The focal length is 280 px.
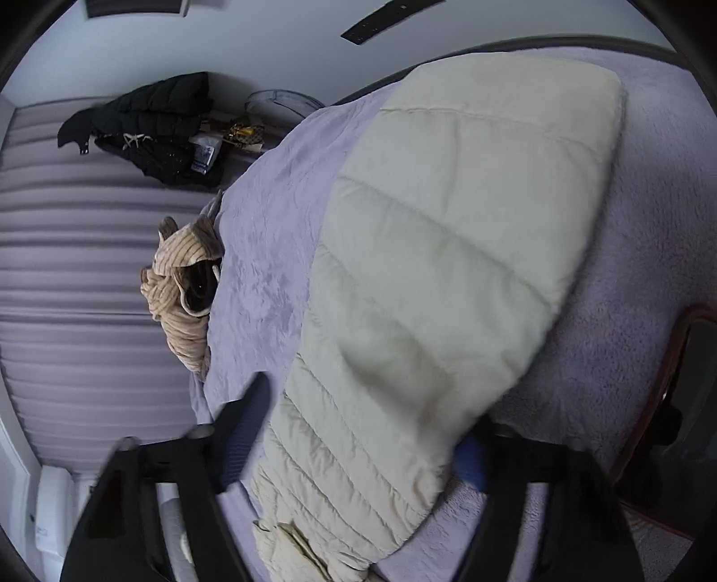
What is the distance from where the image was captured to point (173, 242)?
0.595 m

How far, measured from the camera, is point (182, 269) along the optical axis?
0.670m

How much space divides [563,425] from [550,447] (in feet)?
0.085

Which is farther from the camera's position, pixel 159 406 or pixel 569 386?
pixel 159 406

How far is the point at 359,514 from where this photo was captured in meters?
0.150

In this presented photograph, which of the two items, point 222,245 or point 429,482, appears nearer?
point 429,482

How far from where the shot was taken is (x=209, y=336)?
85.5 centimetres

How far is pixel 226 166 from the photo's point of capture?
1.410 meters

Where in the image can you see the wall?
(268,40)

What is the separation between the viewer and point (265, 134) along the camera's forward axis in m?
1.377

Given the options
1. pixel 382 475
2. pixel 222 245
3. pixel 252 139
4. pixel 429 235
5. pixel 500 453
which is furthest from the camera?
pixel 252 139

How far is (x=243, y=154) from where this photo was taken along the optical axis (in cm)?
144.0

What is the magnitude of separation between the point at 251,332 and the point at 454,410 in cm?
34.6

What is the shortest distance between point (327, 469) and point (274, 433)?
69mm

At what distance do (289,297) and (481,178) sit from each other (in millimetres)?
194

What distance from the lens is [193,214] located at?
1.443 m

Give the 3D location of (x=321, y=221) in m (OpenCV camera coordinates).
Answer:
(-0.021, -0.060, 0.189)

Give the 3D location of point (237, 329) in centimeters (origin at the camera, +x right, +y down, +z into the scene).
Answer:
(-20.6, 4.4, 47.1)
